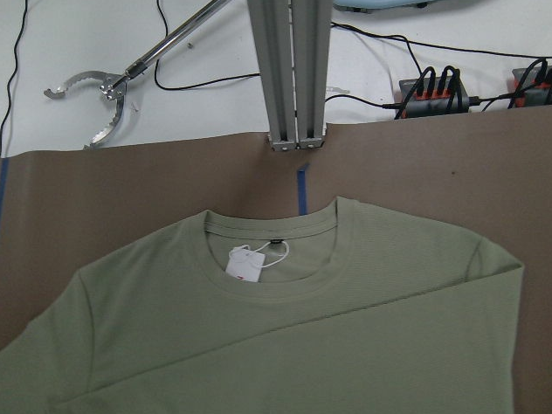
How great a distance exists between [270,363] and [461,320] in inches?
8.45

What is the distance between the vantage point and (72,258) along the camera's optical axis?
502mm

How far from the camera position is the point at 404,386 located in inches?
16.81

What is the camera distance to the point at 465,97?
578 millimetres

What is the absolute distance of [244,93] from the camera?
671 millimetres

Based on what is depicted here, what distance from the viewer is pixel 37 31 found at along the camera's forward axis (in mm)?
746

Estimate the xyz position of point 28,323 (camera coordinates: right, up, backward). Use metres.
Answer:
(-0.296, -0.139, -0.483)

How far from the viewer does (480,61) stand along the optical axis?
2.120 ft

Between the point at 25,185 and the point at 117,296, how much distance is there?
0.671 feet

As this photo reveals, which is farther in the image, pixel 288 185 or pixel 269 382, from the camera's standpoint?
pixel 288 185

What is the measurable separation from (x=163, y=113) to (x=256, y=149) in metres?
0.23

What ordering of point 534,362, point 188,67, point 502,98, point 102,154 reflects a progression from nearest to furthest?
point 534,362
point 102,154
point 502,98
point 188,67

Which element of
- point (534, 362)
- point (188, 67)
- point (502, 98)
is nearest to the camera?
point (534, 362)

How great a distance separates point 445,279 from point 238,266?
0.24m

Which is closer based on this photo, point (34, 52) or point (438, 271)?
point (438, 271)

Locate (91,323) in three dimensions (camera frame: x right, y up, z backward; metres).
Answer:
(-0.217, -0.137, -0.475)

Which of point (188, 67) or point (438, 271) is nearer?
point (438, 271)

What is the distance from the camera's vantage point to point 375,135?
1.688 ft

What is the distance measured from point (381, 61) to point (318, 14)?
1.304 ft

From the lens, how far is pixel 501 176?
0.48 m

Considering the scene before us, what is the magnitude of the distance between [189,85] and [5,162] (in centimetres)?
29.8

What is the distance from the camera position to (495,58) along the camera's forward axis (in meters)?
0.65

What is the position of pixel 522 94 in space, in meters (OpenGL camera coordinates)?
(0.362, 0.165, -0.588)
